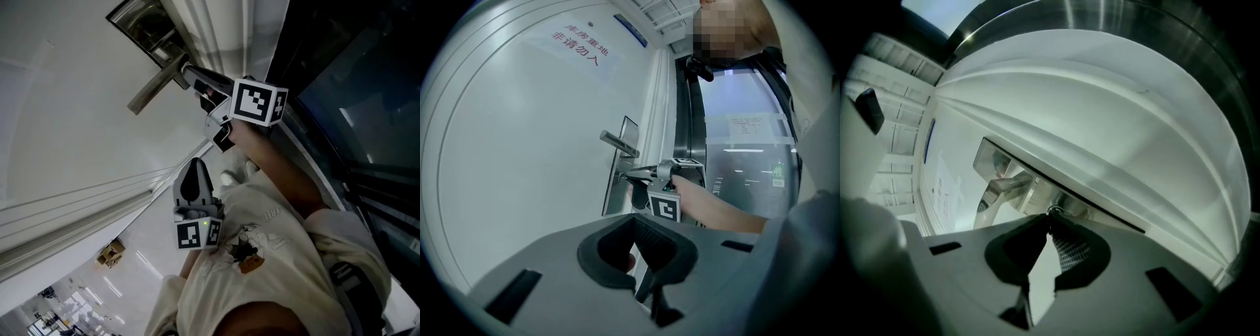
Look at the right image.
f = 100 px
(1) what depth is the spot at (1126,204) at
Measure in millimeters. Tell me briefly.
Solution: Maybe 82mm.
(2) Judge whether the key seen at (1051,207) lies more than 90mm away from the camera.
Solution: Yep
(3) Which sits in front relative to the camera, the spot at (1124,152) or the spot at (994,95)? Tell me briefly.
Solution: The spot at (1124,152), by the look of it.
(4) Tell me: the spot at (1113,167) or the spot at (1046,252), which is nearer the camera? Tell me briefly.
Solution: The spot at (1113,167), I think.
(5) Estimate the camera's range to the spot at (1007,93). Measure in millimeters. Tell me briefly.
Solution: Its depth is about 115mm.
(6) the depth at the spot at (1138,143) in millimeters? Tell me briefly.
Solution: 70mm from the camera.
